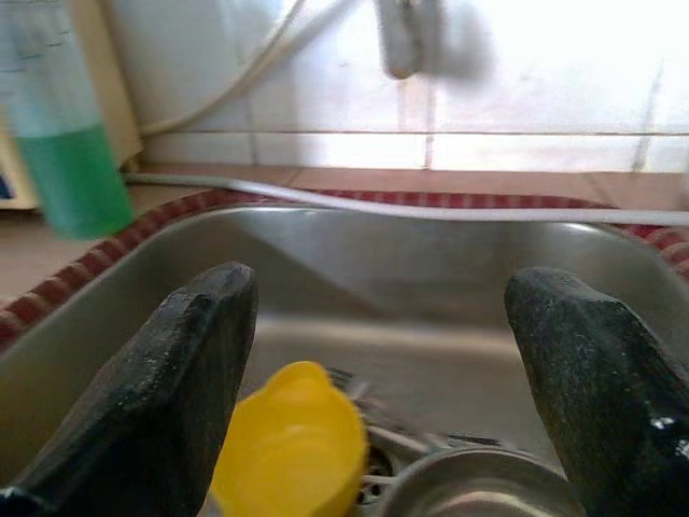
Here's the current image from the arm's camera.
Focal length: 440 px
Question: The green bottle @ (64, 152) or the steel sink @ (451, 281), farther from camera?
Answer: The steel sink.

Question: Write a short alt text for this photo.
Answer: Gripper over a sink holding dishes

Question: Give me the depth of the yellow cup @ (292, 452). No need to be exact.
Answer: About 301 mm.

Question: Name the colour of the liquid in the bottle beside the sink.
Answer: Green

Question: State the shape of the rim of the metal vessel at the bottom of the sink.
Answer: Round

